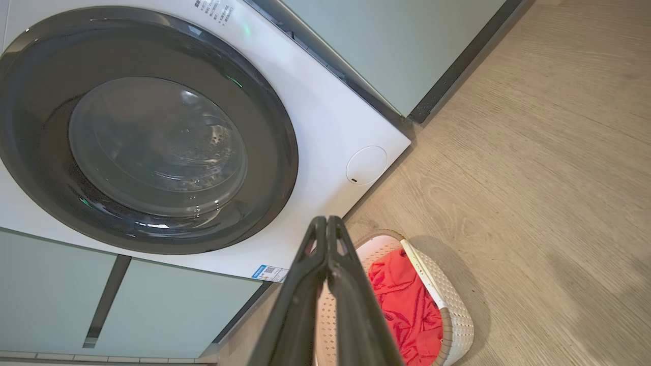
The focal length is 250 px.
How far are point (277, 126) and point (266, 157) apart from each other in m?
0.07

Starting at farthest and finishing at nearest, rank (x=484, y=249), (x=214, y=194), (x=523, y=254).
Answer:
(x=214, y=194), (x=484, y=249), (x=523, y=254)

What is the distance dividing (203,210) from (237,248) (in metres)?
0.15

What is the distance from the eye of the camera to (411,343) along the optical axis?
0.41m

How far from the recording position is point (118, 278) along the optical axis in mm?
625

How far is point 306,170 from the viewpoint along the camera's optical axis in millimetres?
578

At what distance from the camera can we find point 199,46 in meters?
0.36

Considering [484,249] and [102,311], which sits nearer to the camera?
[484,249]

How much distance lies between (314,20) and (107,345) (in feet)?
3.70

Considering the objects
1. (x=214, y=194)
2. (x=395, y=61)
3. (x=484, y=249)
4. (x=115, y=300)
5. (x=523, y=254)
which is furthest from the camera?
(x=115, y=300)

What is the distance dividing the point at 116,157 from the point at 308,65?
40.0 centimetres

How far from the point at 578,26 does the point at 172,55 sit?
0.73 metres

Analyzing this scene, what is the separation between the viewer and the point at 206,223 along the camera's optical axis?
581 millimetres

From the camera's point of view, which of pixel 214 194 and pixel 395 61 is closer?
pixel 395 61

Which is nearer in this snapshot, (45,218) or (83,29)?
(83,29)

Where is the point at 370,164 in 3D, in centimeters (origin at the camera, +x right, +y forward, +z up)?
(12.2, 62.7, 4.5)

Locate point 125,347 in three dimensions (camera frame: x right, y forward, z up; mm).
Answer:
(-672, 824, -569)

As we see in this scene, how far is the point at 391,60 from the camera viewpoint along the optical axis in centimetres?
50.6

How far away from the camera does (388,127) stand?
1.904 ft

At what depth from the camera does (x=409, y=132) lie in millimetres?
657

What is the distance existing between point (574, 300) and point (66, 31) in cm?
78.2

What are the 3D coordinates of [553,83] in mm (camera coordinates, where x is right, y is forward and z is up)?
(436, 447, 187)

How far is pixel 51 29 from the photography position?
0.31 m
